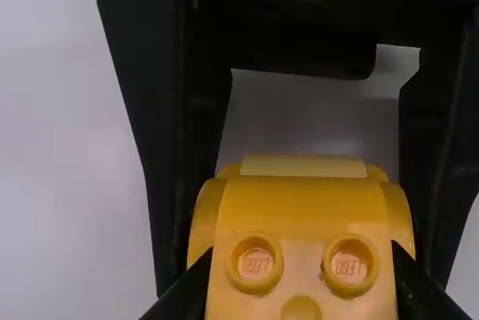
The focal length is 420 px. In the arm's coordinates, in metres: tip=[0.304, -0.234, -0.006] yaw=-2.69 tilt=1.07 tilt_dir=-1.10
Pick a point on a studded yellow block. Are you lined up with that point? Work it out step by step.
Studded yellow block: at (300, 291)
Spot straight below the gripper: (303, 266)
Error right in the image ≈ 0.001 m
Error up in the image ≈ -0.010 m
Image right, in the arm's axes = (cos(yaw), sin(yaw)) = (cos(-2.69), sin(-2.69)) = (-0.900, -0.436)
Image up, in the arm's axes = (-sin(yaw), cos(yaw)) = (0.436, -0.900)
Move = error right × image right + error up × image up = 0.001 × (-0.900, -0.436) + (-0.010) × (0.436, -0.900) = (-0.005, 0.009) m
New position = tip + move = (0.304, -0.234) + (-0.005, 0.009) = (0.299, -0.225) m
Length of the move = √((-0.005)² + 0.009²) = 0.010 m
Lined up (within 0.02 m)? 0.010 < 0.02, so yes
